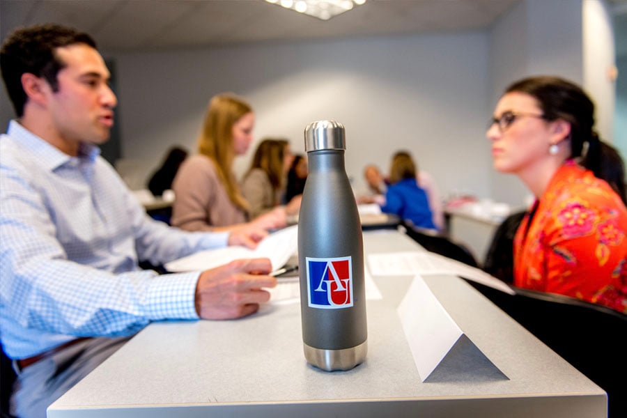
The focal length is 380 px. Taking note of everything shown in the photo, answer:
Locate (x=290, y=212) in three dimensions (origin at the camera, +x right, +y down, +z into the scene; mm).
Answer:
(-110, 15, 1870)

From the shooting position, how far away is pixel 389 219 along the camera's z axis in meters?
1.39

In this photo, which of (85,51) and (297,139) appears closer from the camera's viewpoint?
(297,139)

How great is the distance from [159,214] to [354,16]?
2.48 meters

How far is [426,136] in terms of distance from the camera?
1.53 m

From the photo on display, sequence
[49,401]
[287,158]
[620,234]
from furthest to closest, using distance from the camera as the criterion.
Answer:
[287,158]
[620,234]
[49,401]

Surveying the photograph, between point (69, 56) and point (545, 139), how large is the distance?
3.86 feet

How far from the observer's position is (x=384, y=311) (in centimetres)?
57

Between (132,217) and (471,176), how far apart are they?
167 centimetres

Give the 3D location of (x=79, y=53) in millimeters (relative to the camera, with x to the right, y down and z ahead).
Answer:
(-501, -333, 821)

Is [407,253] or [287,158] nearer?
[407,253]

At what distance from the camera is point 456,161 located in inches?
80.4

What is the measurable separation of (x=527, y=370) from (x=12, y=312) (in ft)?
2.38

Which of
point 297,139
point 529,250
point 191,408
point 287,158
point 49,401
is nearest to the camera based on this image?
point 191,408

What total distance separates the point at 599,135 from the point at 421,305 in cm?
87

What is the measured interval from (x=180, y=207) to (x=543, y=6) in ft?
4.48

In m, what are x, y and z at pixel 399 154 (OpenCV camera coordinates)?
(0.54, -0.34, 2.39)

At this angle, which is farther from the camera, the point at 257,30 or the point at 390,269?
the point at 390,269

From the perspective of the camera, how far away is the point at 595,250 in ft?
2.49

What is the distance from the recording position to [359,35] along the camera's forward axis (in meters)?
0.69

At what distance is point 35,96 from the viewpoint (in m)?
0.78

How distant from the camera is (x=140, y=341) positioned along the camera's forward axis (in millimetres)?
513

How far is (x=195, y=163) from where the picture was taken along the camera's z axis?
1.64 m
